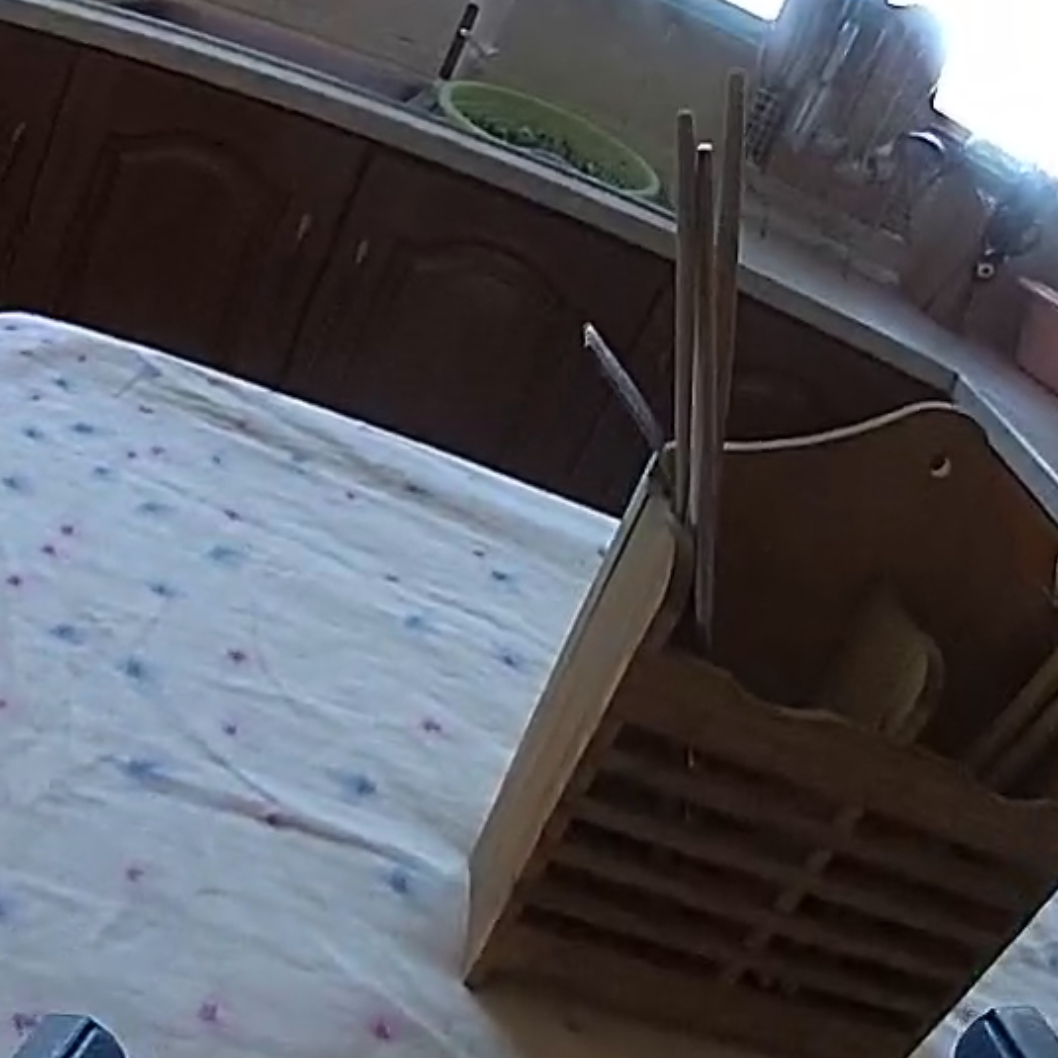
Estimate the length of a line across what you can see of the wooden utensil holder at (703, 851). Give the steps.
Real span ≈ 19.1 cm
Edge pixels: (706, 1032), (981, 429)
Apparent span = √((981 - 706)² + (1032 - 429)²) = 663 px
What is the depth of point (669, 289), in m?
1.315
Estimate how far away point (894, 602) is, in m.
0.325
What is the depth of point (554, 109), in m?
1.543
